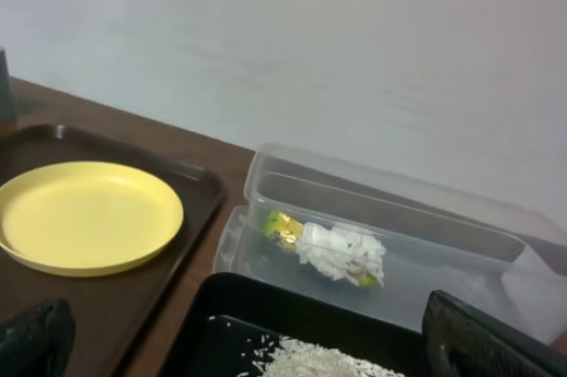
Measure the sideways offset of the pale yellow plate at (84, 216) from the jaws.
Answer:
left: 166 millimeters
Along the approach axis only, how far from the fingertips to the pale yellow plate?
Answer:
257 millimeters
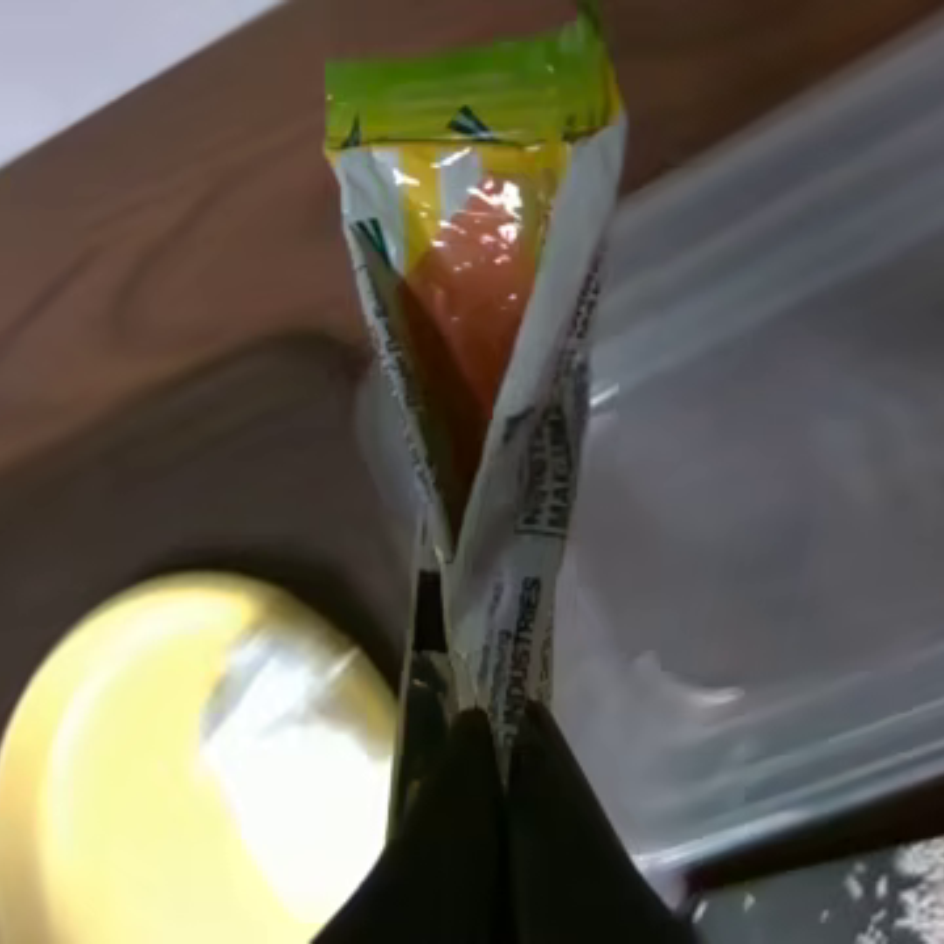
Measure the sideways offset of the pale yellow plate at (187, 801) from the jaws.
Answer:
left: 114 millimeters
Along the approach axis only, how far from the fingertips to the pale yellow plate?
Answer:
167 millimeters
